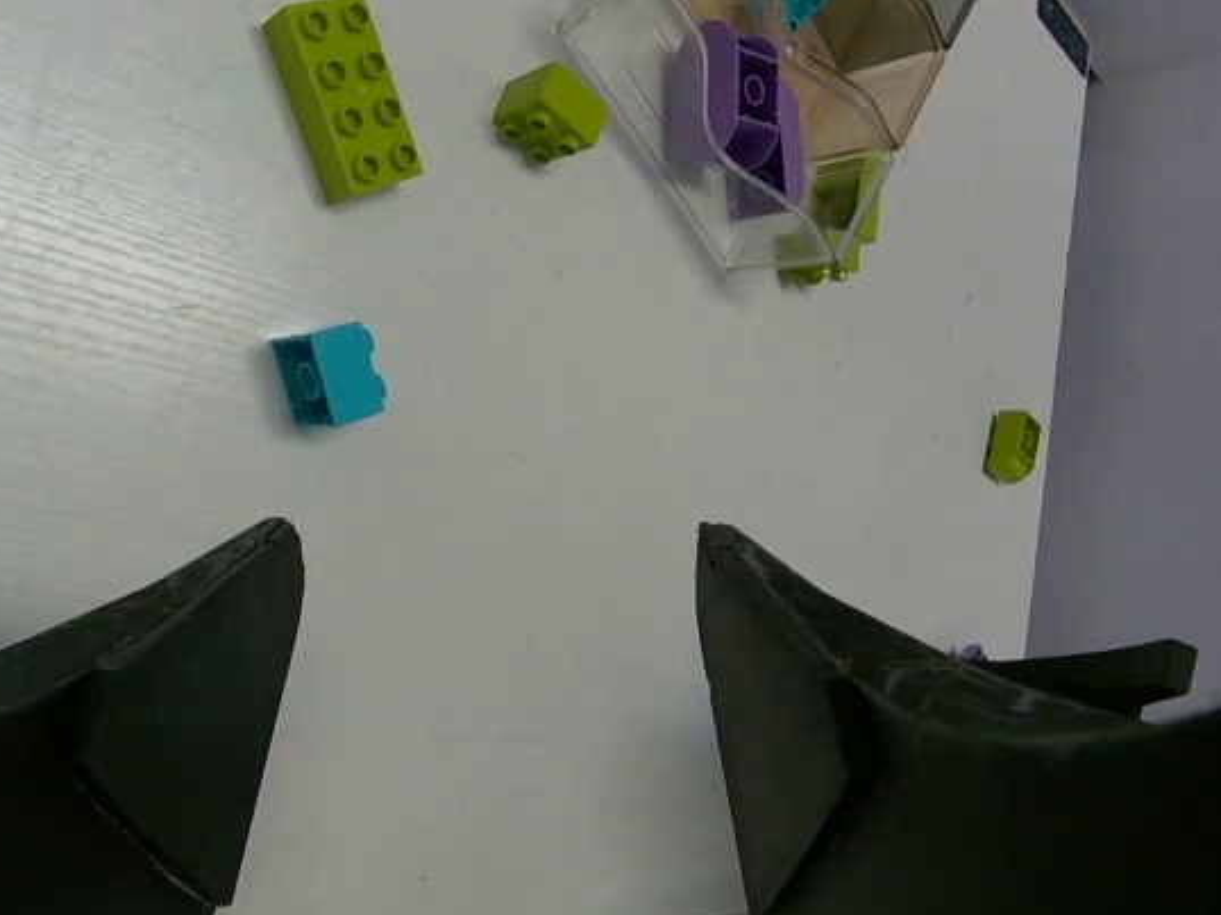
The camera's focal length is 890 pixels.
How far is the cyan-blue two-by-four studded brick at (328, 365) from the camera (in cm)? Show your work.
Real size ≈ 3.1 cm
Edge pixels: (320, 330), (343, 423)
Apparent size = √((343 − 320)² + (423 − 330)²) = 96 px
Depth = focal length × real size ÷ apparent size = 890 × 3.1 ÷ 96 = 28.7 cm
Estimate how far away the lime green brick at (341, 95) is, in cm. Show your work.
Real size ≈ 6.2 cm
Edge pixels: (310, 3), (374, 190)
Apparent size = √((374 − 310)² + (190 − 3)²) = 198 px
Depth = focal length × real size ÷ apparent size = 890 × 6.2 ÷ 198 = 27.9 cm
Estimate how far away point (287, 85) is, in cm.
30.6
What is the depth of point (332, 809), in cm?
32.6
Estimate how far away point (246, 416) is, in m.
0.303
